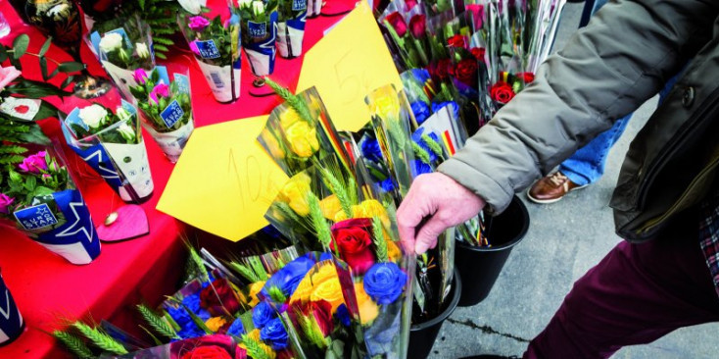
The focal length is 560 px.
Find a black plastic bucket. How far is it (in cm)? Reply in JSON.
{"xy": [493, 256], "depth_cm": 123.1}
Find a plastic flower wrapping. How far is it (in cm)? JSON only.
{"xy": [112, 147], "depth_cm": 85.7}
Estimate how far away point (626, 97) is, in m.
0.86
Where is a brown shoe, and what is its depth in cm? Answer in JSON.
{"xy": [551, 188], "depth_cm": 179.1}
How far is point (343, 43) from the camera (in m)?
1.10
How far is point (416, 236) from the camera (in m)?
0.87
